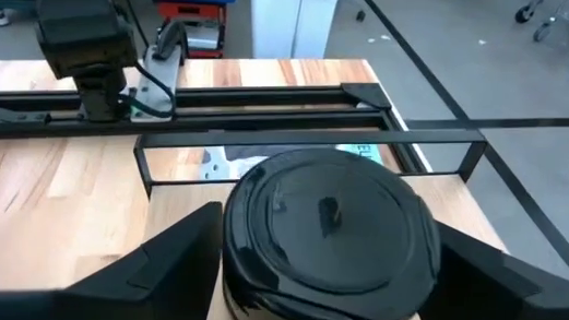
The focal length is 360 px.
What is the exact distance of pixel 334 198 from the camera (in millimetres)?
78

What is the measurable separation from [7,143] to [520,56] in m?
2.747

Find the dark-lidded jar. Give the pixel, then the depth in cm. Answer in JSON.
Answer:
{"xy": [324, 237], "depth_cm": 7.3}

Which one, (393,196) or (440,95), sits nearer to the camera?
(393,196)

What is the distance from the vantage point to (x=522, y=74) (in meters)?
2.142

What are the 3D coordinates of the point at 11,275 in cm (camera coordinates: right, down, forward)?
(-24.2, 10.3, 30.7)

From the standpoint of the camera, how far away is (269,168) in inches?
3.21

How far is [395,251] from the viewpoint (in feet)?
0.236

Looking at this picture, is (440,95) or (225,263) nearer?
(225,263)

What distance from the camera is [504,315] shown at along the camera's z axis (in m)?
0.063

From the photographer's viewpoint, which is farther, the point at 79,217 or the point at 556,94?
the point at 556,94

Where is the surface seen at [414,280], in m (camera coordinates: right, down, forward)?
(0.025, 0.023, 0.069)

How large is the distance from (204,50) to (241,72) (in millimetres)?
1515

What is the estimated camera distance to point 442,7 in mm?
2822

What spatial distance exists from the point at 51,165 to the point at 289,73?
1.186ft

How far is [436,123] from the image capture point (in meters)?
1.724

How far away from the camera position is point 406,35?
240.2cm

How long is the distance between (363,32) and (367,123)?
2094mm
